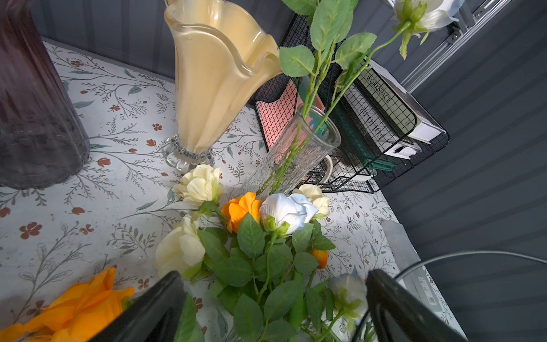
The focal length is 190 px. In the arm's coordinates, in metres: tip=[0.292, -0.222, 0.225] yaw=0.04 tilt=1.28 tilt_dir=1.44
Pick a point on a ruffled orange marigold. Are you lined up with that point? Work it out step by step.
Ruffled orange marigold: at (86, 309)
Spot straight below the gripper: (192, 329)
Error right in the image: about -0.098 m
Error up in the image: about 0.005 m
Image right, in the arm's axes = (cos(yaw), sin(yaw)) = (cos(0.04), sin(0.04)) = (0.999, 0.040)
Image up, in the arm's axes = (-sin(yaw), cos(yaw)) = (-0.040, 0.999)
Move = error right * image right + error up * image up = -0.098 * (0.999, 0.040) + 0.005 * (-0.040, 0.999) = (-0.098, 0.001) m
Target = tip + move = (0.292, -0.222) + (-0.098, 0.001) = (0.194, -0.221) m
Length of the move = sqrt((-0.098)^2 + 0.001^2) = 0.098 m
Lined up (within 0.02 m)? 0.098 >= 0.02, so no
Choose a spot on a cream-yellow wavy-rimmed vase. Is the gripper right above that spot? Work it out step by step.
Cream-yellow wavy-rimmed vase: at (226, 55)
Spot straight below the gripper: (192, 329)
Error right in the image: about -0.060 m (measured in the arm's xy plane; from this camera angle, the point appears right of the landing spot)
Error up in the image: about 0.177 m
Image right, in the arm's axes = (cos(yaw), sin(yaw)) = (cos(0.04), sin(0.04)) = (0.999, 0.040)
Image up, in the arm's axes = (-sin(yaw), cos(yaw)) = (-0.040, 0.999)
Move = error right * image right + error up * image up = -0.060 * (0.999, 0.040) + 0.177 * (-0.040, 0.999) = (-0.067, 0.174) m
Target = tip + move = (0.292, -0.222) + (-0.067, 0.174) = (0.225, -0.048) m
Length of the move = sqrt((-0.067)^2 + 0.174^2) = 0.186 m
Lined up (within 0.02 m)? 0.186 >= 0.02, so no
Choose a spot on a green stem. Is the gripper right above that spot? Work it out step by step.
Green stem: at (407, 24)
Spot straight below the gripper: (192, 329)
Error right in the image: about 0.145 m
Error up in the image: about 0.294 m
Image right, in the arm's axes = (cos(yaw), sin(yaw)) = (cos(0.04), sin(0.04)) = (0.999, 0.040)
Image up, in the arm's axes = (-sin(yaw), cos(yaw)) = (-0.040, 0.999)
Move = error right * image right + error up * image up = 0.145 * (0.999, 0.040) + 0.294 * (-0.040, 0.999) = (0.133, 0.300) m
Target = tip + move = (0.292, -0.222) + (0.133, 0.300) = (0.425, 0.078) m
Length of the move = sqrt(0.133^2 + 0.300^2) = 0.328 m
Lined up (within 0.02 m)? 0.328 >= 0.02, so no
